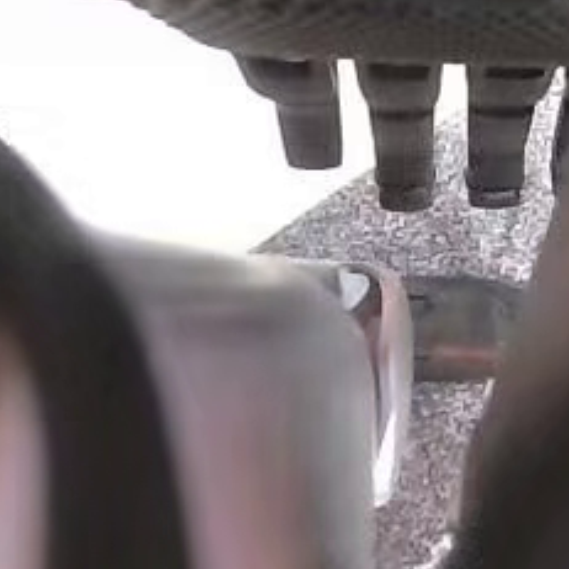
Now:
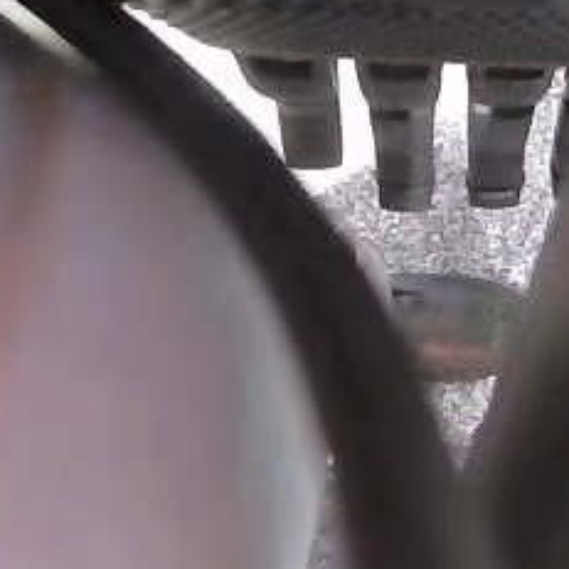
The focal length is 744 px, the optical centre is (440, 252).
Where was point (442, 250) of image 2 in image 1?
[447, 250]
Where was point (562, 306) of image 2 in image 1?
on the gripper
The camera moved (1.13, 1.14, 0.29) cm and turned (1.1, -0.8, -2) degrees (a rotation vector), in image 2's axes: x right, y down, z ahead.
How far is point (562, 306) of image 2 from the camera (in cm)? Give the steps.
Same point in image 1: it moves with the camera, so can't triangulate
Estimated depth ≈ 7.9 cm
